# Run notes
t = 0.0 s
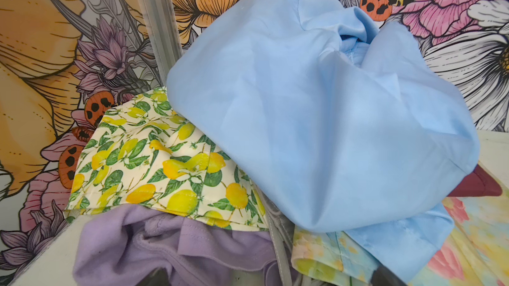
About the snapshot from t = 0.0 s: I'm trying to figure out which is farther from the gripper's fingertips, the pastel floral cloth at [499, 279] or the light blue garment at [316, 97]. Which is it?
pastel floral cloth

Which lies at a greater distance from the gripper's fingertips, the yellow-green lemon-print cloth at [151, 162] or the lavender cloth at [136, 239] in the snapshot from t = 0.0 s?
yellow-green lemon-print cloth

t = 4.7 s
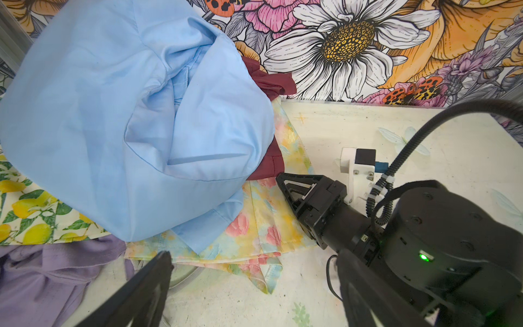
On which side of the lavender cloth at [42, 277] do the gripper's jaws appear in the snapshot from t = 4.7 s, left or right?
right

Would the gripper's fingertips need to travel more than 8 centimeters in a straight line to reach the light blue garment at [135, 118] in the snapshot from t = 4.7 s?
yes

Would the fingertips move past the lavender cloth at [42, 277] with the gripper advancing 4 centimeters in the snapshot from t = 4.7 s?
no

